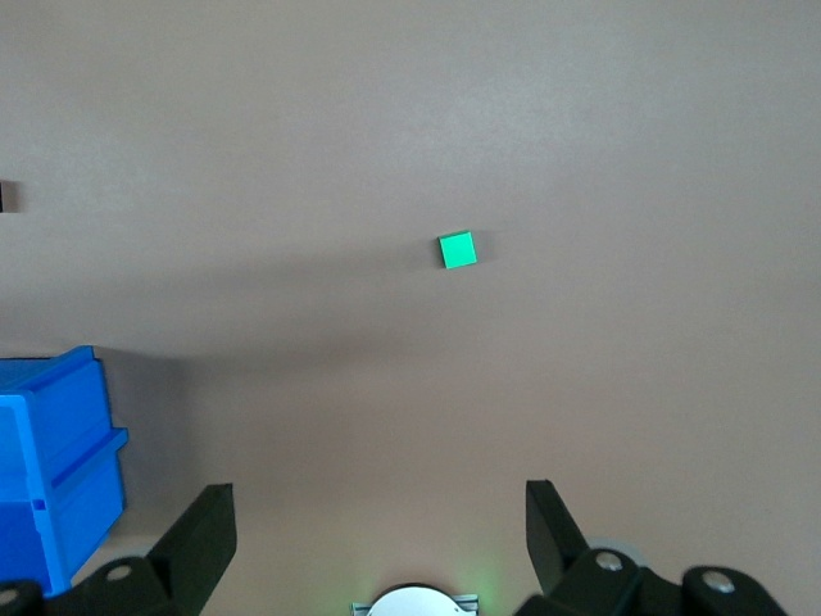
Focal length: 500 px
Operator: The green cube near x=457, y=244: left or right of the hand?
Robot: Right
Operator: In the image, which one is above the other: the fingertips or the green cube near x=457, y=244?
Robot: The green cube near x=457, y=244
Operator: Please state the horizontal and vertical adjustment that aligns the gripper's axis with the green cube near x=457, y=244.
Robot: Right 6.3 cm; up 8.7 cm
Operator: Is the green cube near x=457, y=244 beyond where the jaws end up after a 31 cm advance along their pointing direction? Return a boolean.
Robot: True
